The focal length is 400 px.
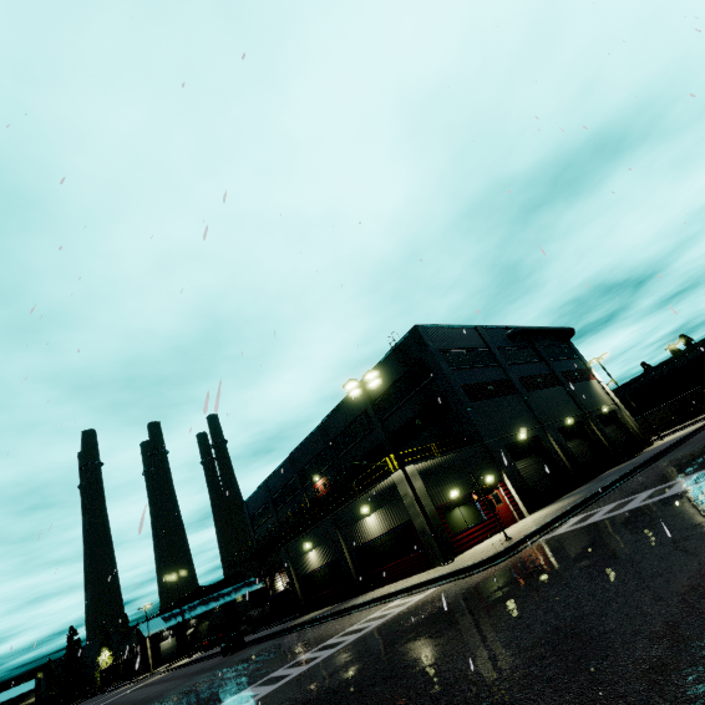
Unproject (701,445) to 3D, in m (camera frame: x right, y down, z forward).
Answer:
(18.79, 5.07, 22.05)

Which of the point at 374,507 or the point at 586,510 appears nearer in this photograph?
the point at 586,510

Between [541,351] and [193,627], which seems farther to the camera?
[193,627]

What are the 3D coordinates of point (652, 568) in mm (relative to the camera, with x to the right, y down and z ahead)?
(4837, 3516, 6609)

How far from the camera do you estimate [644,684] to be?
3.71 m

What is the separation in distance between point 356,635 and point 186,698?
1012 centimetres

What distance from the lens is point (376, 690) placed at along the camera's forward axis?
22.4 feet

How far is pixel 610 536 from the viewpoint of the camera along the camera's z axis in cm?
1032

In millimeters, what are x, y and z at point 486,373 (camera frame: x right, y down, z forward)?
(10814, 1774, 32619)

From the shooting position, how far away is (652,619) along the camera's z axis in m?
4.87

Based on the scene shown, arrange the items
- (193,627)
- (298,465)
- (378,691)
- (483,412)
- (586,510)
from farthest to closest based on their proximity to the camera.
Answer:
1. (193,627)
2. (298,465)
3. (483,412)
4. (586,510)
5. (378,691)

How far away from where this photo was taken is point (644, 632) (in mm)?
4656

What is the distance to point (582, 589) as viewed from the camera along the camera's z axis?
282 inches

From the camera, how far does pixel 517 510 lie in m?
24.7

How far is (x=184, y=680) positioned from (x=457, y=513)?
2100cm

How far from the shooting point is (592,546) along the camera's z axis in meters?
10.2

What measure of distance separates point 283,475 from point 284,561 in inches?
657

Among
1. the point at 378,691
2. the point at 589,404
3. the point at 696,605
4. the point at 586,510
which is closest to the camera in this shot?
the point at 696,605

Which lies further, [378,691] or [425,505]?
[425,505]

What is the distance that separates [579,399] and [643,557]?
114 feet

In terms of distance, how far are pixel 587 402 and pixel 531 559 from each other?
105 feet

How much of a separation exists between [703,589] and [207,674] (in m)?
27.0

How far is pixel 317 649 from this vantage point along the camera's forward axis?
45.5 ft
